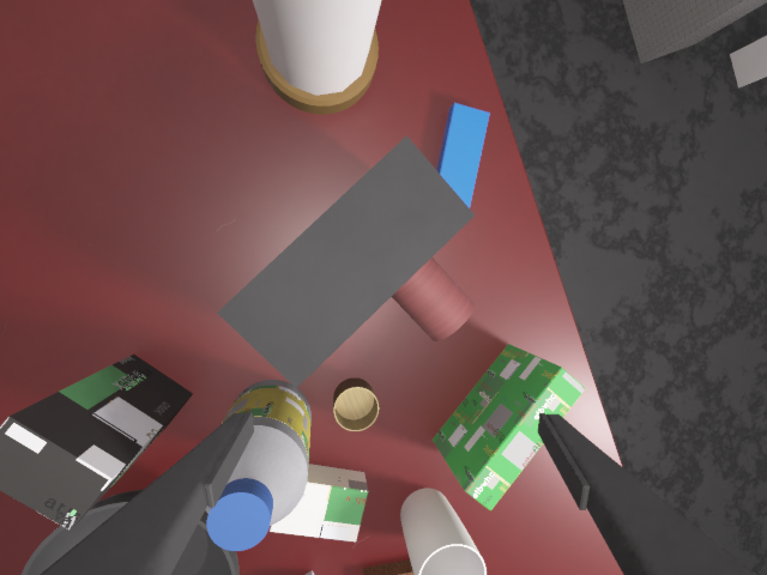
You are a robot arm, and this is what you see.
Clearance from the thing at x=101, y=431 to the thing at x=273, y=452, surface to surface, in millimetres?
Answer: 31
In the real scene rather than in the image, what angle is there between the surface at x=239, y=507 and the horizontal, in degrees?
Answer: 0
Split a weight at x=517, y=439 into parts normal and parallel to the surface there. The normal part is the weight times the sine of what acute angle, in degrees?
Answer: 89
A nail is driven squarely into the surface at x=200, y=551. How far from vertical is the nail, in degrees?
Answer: 1
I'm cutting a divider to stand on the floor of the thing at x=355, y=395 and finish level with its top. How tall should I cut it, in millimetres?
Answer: 20
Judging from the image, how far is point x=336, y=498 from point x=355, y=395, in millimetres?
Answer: 78
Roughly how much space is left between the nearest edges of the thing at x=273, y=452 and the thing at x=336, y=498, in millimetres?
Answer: 6
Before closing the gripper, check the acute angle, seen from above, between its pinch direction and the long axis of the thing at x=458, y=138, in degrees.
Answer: 78
